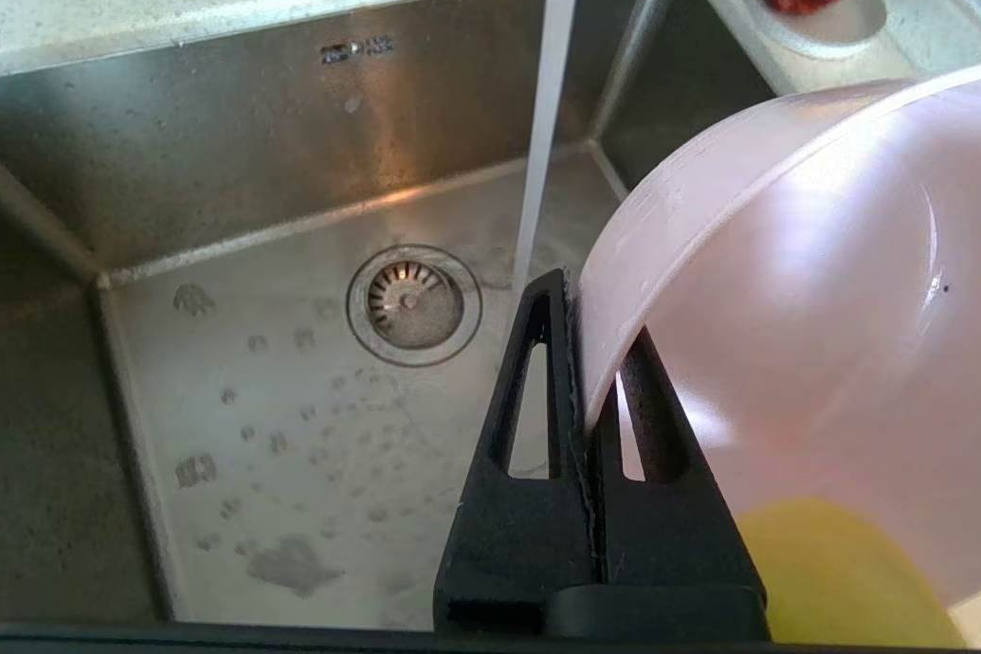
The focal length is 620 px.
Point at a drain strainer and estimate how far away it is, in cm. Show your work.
Position in the image: (412, 292)
Endpoints: (347, 305), (481, 305)
Size in the image = 481 − 347 = 134 px
Physical size ≈ 11.4 cm
Distance from the camera = focal length × physical size / size in the image = 620 × 11.4 / 134 = 52.7 cm
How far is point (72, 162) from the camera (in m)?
0.390
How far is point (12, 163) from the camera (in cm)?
37.2
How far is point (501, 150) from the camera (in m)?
0.567
